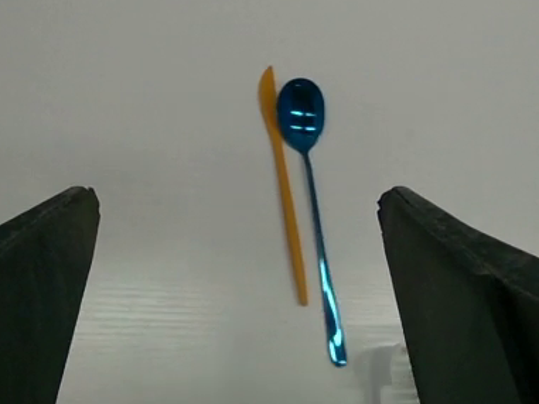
Would you say the spoon located at (302, 116) is less than 19 cm from the gripper's fingertips? Answer 'NOT_FOUND' if you can't see it. no
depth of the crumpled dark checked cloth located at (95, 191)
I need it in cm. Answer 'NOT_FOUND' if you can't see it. NOT_FOUND
